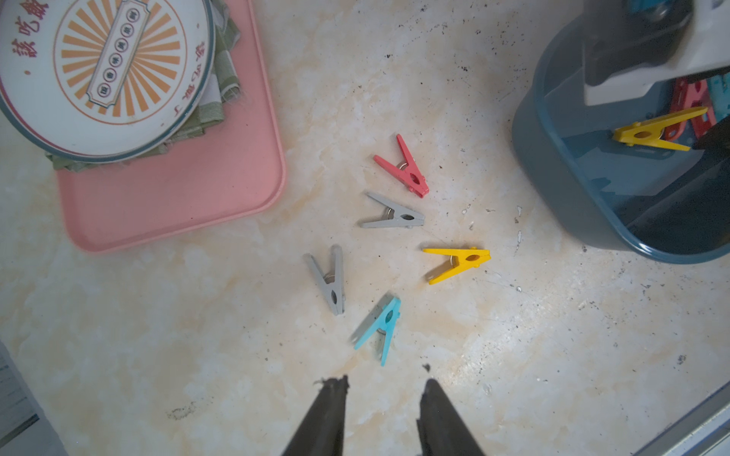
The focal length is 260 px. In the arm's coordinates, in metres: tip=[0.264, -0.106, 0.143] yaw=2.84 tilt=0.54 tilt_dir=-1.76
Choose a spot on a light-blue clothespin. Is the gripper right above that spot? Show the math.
Light-blue clothespin: pixel (383, 323)
Going straight down, the gripper lands at: (382, 313)
Offset right in the picture ≈ 0.000 m
Offset up in the picture ≈ -0.008 m
Picture right, in the arm's axes = (cos(yaw), sin(yaw)) = (cos(2.84), sin(2.84)) = (-0.955, 0.297)
Picture up, in the arm's axes = (-sin(yaw), cos(yaw)) = (-0.297, -0.955)
Move = offset right · picture right + offset up · picture up = 0.000 · (-0.955, 0.297) + (-0.008) · (-0.297, -0.955) = (0.002, 0.008) m
Goal = tip + move = (0.264, -0.106) + (0.002, 0.008) = (0.266, -0.098) m
Length of the move = √(0.002² + 0.008²) = 0.008 m
Lined up (within 0.02 m)? 0.008 < 0.02, so yes
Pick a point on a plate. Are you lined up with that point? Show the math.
Plate: pixel (105, 65)
Going straight down, the gripper lands at: (382, 313)
Offset right in the picture ≈ -0.252 m
Offset up in the picture ≈ 0.208 m
Picture right, in the arm's axes = (cos(yaw), sin(yaw)) = (cos(2.84), sin(2.84)) = (-0.955, 0.297)
Picture up, in the arm's axes = (-sin(yaw), cos(yaw)) = (-0.297, -0.955)
Move = offset right · picture right + offset up · picture up = -0.252 · (-0.955, 0.297) + 0.208 · (-0.297, -0.955) = (0.179, -0.273) m
Goal = tip + move = (0.264, -0.106) + (0.179, -0.273) = (0.443, -0.379) m
Length of the move = √(0.179² + (-0.273)²) = 0.326 m
Lined up (within 0.02 m)? 0.326 ≥ 0.02, so no
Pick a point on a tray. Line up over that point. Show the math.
Tray: pixel (219, 178)
Going straight down, the gripper lands at: (382, 313)
Offset right in the picture ≈ -0.154 m
Offset up in the picture ≈ 0.114 m
Picture right, in the arm's axes = (cos(yaw), sin(yaw)) = (cos(2.84), sin(2.84)) = (-0.955, 0.297)
Picture up, in the arm's axes = (-sin(yaw), cos(yaw)) = (-0.297, -0.955)
Move = offset right · picture right + offset up · picture up = -0.154 · (-0.955, 0.297) + 0.114 · (-0.297, -0.955) = (0.113, -0.155) m
Goal = tip + move = (0.264, -0.106) + (0.113, -0.155) = (0.377, -0.261) m
Length of the move = √(0.113² + (-0.155)²) = 0.192 m
Lined up before the move (within 0.02 m)? 0.192 ≥ 0.02, so no
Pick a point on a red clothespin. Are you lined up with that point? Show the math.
Red clothespin: pixel (407, 174)
Going straight down, the gripper lands at: (382, 313)
Offset right in the picture ≈ 0.021 m
Offset up in the picture ≈ 0.110 m
Picture right, in the arm's axes = (cos(yaw), sin(yaw)) = (cos(2.84), sin(2.84)) = (-0.955, 0.297)
Picture up, in the arm's axes = (-sin(yaw), cos(yaw)) = (-0.297, -0.955)
Move = offset right · picture right + offset up · picture up = 0.021 · (-0.955, 0.297) + 0.110 · (-0.297, -0.955) = (-0.053, -0.099) m
Goal = tip + move = (0.264, -0.106) + (-0.053, -0.099) = (0.211, -0.205) m
Length of the move = √((-0.053)² + (-0.099)²) = 0.112 m
Lined up (within 0.02 m)? 0.112 ≥ 0.02, so no
